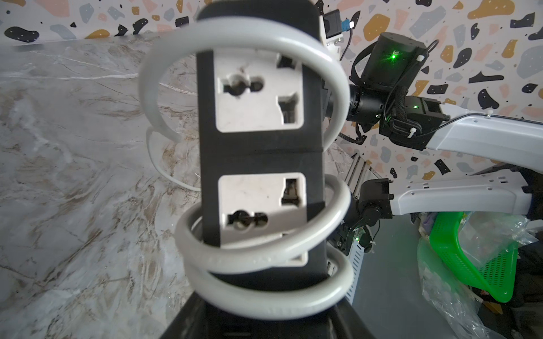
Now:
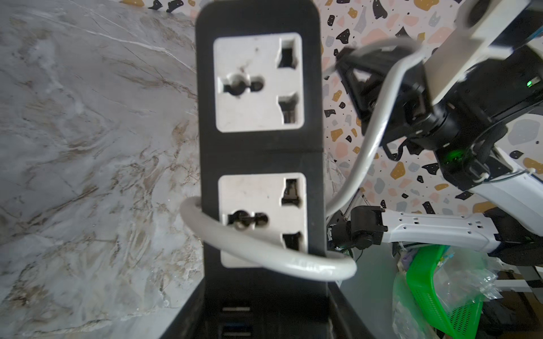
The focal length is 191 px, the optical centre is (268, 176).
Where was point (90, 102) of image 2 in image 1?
[76, 149]
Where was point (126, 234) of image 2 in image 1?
[138, 268]
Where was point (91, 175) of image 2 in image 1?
[93, 220]
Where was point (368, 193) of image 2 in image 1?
[376, 165]
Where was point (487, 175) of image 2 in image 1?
moved
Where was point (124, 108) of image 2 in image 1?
[111, 145]
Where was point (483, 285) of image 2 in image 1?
[514, 232]
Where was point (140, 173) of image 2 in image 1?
[139, 205]
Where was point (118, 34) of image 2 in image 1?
[90, 73]
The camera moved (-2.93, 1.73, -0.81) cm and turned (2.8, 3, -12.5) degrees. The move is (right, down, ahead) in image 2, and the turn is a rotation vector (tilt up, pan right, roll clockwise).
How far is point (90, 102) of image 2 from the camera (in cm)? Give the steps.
Match in image 1: (76, 149)
Lens distortion: small
Without the rotation = (76, 149) rotated by (-2.8, -3, 12.5) degrees = (67, 113)
Shift in x = 67 - 90 = -23 px
Pixels from centre = 67 - 268 = -201 px
Depth = (focal length * move right - pixels from centre * move ahead) / shift = (191 * (-2.93) - (-201) * (-0.81)) / (-23) = (-559.63 - 162.81) / (-23) = -722.44 / (-23) = 31.4 cm
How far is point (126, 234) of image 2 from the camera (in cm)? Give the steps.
Match in image 1: (138, 268)
Lens distortion: small, but non-square pixels can throw off triangulation
Estimated depth: about 28.4 cm
